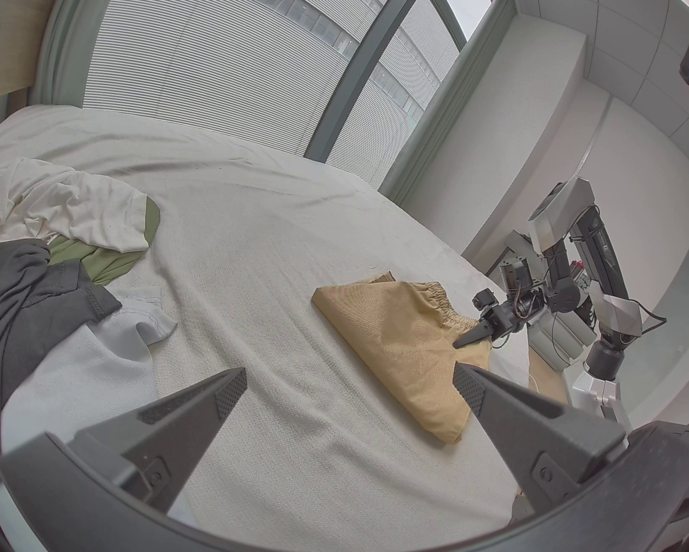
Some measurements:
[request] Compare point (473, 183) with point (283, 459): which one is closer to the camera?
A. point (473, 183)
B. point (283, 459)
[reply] B. point (283, 459)
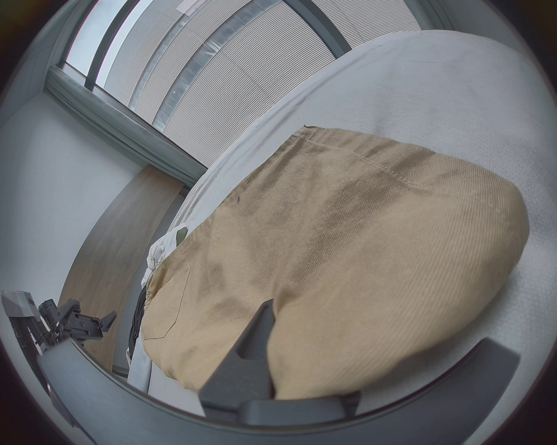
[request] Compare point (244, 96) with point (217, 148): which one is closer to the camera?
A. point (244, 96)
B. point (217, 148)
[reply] A. point (244, 96)
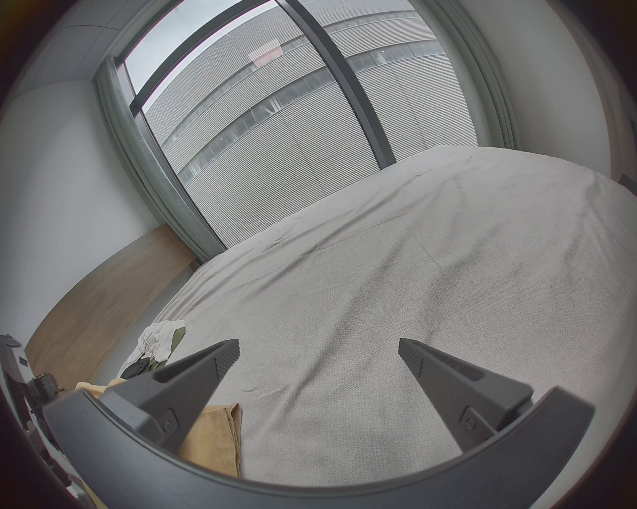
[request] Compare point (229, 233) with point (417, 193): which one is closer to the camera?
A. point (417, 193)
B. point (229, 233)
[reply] A. point (417, 193)
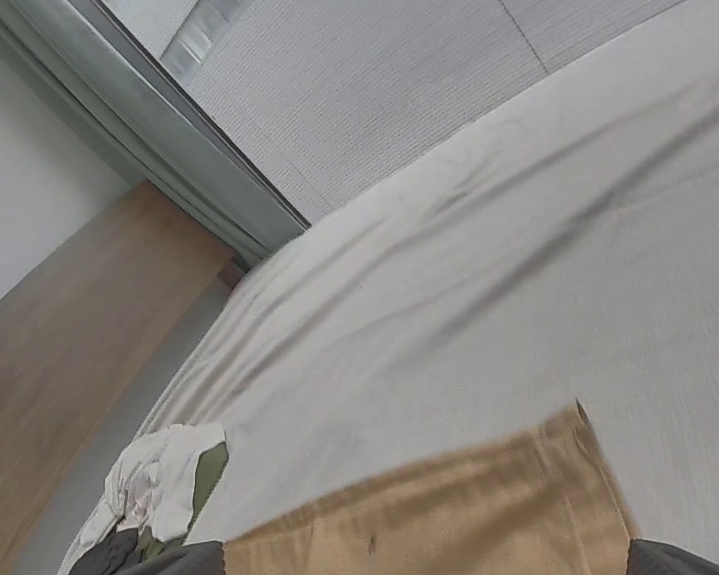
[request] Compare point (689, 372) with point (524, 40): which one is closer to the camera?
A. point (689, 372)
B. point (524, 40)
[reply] A. point (689, 372)
